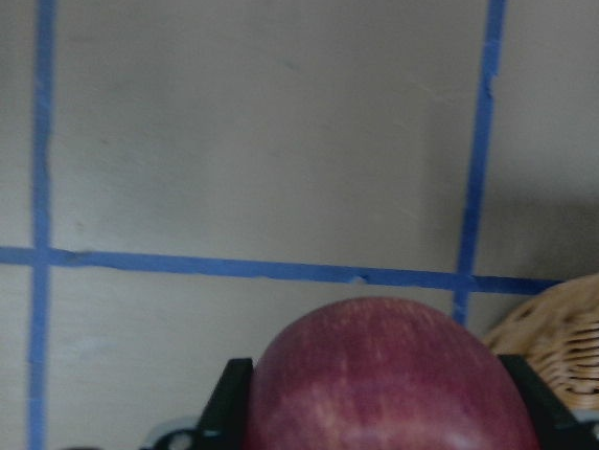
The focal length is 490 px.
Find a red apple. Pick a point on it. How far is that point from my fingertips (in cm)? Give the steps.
Where the fingertips would meet: pixel (372, 374), depth ≈ 16.0 cm
Red apple: pixel (366, 374), depth ≈ 13.3 cm
Forward = object depth - fingertip depth = 13.3 - 16.0 = -2.7 cm
Right of the fingertips ≈ -0.4 cm
Down from the fingertips ≈ -1.0 cm
Straight-line distance = √(forward² + right² + down²) = √((-2.7)² + (-0.4)² + (-1.0)²) = 2.9 cm
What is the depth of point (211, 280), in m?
0.276
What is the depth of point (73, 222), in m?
0.268
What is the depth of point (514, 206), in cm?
27.9
